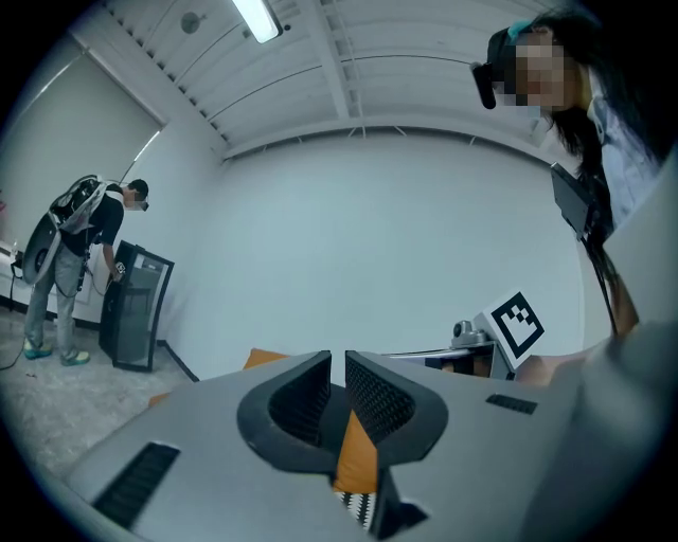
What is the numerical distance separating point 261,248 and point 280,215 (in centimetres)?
32.1

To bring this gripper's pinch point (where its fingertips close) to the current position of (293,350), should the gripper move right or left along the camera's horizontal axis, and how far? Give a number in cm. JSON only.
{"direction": "left", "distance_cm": 29.8}

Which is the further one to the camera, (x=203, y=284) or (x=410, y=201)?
(x=203, y=284)

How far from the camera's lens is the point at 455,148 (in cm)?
106.6

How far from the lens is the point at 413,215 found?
0.996m

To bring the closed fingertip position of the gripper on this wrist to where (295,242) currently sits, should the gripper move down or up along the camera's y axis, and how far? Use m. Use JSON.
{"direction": "up", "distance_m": 0.269}

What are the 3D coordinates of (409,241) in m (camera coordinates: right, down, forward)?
(0.433, -0.191, 0.956)

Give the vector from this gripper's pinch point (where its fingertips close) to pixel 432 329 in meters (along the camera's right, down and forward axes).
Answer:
(0.501, 0.267, 0.679)

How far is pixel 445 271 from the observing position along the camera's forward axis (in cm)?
85.6

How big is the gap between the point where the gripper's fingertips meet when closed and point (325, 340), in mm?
869

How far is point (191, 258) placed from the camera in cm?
145.7

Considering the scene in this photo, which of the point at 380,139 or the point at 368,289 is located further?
the point at 380,139

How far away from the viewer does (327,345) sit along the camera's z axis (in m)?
0.885

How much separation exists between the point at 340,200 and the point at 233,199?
1.302 meters

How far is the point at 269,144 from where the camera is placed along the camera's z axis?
1679 millimetres

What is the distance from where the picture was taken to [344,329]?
0.896 m

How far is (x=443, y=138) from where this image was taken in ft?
3.689

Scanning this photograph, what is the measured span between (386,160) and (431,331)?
53.23 inches

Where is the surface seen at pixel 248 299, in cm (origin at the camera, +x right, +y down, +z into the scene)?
(-70.1, 20.6, 111.0)

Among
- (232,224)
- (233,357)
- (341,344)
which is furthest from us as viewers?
(232,224)

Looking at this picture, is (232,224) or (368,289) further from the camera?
(232,224)

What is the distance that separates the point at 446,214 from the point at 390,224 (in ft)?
1.336

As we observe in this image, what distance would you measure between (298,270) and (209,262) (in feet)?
3.505

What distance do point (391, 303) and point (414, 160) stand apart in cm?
119.4

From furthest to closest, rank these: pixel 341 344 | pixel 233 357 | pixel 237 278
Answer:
pixel 237 278, pixel 233 357, pixel 341 344

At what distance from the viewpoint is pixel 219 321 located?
1.121 m

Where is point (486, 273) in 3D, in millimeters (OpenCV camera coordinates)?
(902, 10, 788)
